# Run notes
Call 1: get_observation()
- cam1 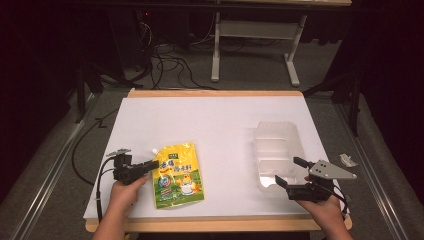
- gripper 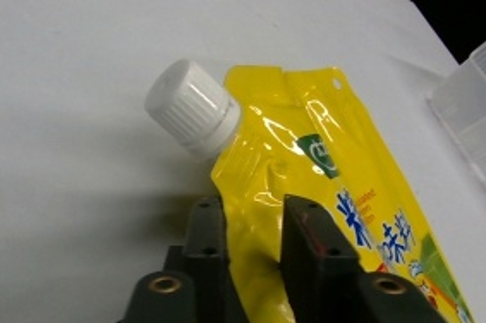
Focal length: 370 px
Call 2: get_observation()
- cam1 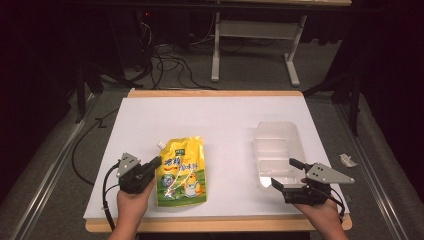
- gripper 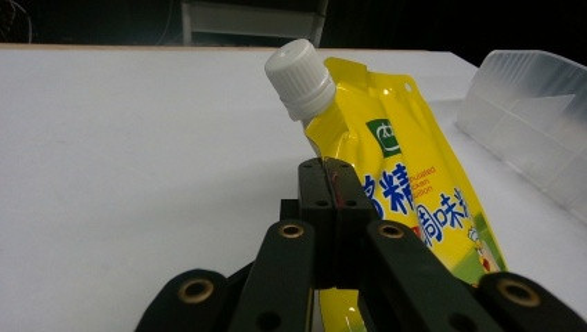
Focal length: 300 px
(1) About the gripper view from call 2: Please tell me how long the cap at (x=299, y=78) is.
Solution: 3cm.
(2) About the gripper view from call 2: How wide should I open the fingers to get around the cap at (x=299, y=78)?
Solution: 2cm.
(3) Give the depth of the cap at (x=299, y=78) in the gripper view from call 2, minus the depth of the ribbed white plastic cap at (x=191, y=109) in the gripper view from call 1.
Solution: 2cm.
